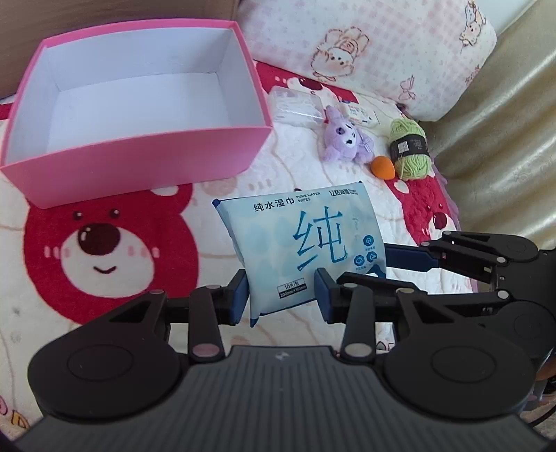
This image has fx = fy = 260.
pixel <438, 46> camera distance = 40.9cm
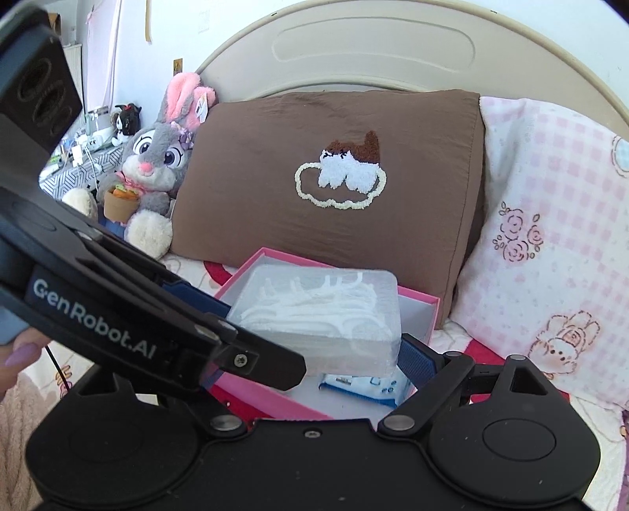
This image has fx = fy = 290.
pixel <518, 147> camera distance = 27.7cm
